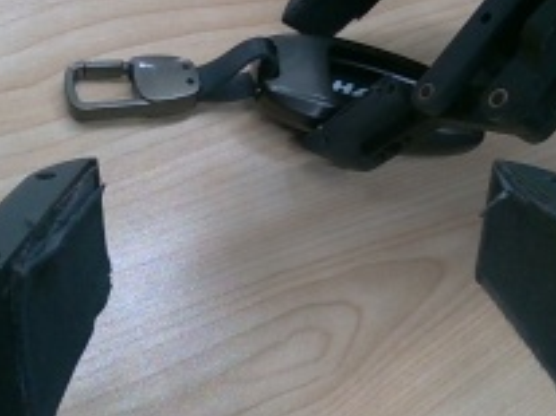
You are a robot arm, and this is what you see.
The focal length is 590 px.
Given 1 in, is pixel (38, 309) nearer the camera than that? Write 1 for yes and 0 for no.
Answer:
0
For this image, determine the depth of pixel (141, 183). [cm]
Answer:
The depth is 17.6 cm.
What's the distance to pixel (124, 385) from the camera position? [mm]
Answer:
Maybe 145 mm.
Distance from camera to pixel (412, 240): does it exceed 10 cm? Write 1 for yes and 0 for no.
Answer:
1
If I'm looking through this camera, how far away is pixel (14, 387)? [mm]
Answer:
75 mm, roughly.
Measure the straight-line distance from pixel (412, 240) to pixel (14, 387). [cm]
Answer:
Around 14.6 cm.
